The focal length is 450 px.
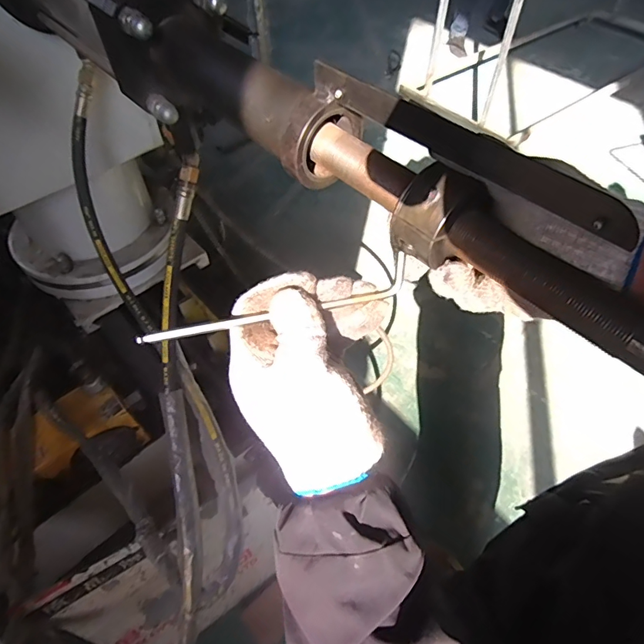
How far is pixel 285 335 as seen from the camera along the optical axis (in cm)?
30.0

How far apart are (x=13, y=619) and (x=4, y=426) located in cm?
42.4

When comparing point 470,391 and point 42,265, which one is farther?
point 470,391

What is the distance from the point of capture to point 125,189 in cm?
104.5

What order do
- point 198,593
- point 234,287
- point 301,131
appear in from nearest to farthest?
1. point 301,131
2. point 198,593
3. point 234,287

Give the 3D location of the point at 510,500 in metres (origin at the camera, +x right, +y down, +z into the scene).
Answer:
(0.569, 0.539, 1.349)

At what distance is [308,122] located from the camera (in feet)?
1.082

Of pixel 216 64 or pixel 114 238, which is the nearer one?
pixel 216 64

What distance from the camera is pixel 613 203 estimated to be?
22.1 centimetres

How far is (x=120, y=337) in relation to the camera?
105.9 centimetres

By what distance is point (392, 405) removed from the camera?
1533mm

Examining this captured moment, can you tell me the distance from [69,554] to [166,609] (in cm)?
29.3

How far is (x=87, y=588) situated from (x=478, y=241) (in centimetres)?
90.7

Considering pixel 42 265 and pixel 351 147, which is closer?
pixel 351 147

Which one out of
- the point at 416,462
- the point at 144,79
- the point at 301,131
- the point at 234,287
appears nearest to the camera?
the point at 301,131

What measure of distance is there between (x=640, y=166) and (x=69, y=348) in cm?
271.2

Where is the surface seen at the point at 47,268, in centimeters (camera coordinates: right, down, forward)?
(-61.4, -12.0, 100.2)

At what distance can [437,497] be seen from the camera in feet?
4.610

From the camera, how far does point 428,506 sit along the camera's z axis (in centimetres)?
139.4

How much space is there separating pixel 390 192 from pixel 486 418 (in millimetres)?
1322

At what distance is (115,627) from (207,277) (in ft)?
2.638

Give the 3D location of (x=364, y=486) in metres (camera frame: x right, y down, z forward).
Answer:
(0.026, 0.100, 0.273)

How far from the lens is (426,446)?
4.833ft
